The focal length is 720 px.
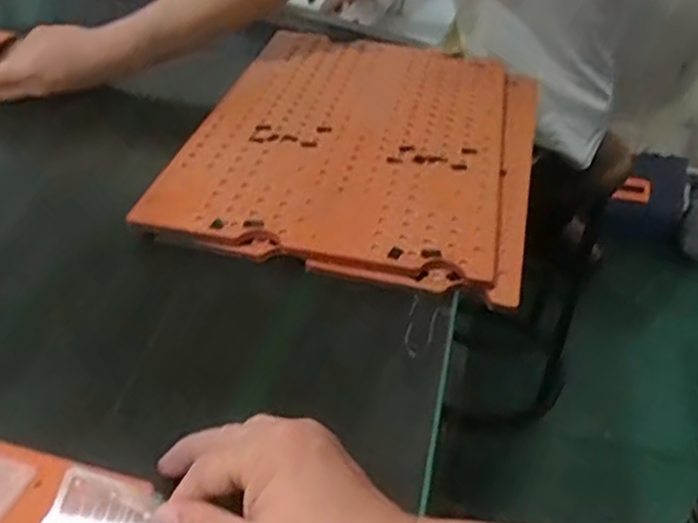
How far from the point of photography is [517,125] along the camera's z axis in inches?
28.07

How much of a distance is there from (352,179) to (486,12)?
0.33m

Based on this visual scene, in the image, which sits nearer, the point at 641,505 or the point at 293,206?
the point at 293,206

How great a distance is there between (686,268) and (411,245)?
1.23m

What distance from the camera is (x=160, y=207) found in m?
0.55

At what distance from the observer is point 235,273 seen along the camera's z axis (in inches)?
20.53

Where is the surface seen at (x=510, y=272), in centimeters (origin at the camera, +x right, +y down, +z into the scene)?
(12.0, 0.8, 53.2)

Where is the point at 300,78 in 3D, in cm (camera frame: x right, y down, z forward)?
(-5.0, -18.9, 73.7)

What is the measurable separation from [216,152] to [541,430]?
0.99m

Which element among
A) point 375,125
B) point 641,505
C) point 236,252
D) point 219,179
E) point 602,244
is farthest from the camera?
point 602,244

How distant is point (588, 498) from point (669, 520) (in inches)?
5.76

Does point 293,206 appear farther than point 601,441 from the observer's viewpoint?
No

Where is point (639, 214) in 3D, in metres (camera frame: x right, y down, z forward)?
(0.636, -0.104, 1.570)

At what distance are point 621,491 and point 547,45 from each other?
0.86 metres

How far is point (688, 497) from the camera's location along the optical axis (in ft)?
4.29

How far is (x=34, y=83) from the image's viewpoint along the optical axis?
27.16 inches

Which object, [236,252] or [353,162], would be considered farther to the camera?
[353,162]

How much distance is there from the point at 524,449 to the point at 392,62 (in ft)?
2.82

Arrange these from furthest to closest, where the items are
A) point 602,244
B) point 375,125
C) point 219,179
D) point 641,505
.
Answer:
point 602,244 > point 641,505 > point 375,125 > point 219,179

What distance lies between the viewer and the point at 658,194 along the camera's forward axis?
1.56m

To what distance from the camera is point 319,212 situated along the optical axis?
0.55 meters

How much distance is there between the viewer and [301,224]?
1.770 ft

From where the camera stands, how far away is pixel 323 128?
0.67 m
